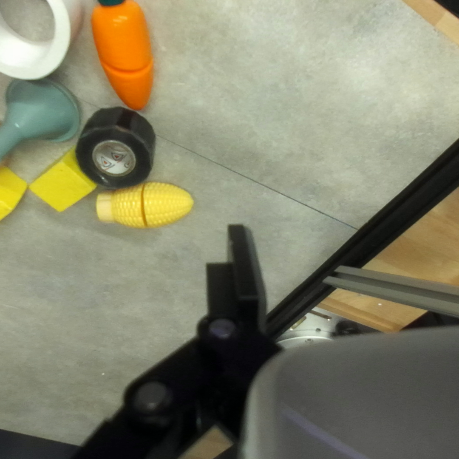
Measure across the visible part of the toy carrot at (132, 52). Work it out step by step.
Actual span ≈ 3.3 cm
Opposite edges: (100, 60), (151, 49)
Span in pixels = √((151 − 100)² + (60 − 49)²) = 52 px
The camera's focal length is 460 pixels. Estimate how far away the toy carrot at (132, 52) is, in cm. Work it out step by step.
Depth = focal length × actual span / span in pixels = 460 × 3.3 / 52 = 29.2 cm
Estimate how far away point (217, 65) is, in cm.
31.6
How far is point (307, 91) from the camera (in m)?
0.33
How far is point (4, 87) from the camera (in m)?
0.33
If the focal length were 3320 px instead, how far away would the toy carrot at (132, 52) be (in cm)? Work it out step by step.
Depth = focal length × actual span / span in pixels = 3320 × 3.3 / 52 = 210.7 cm
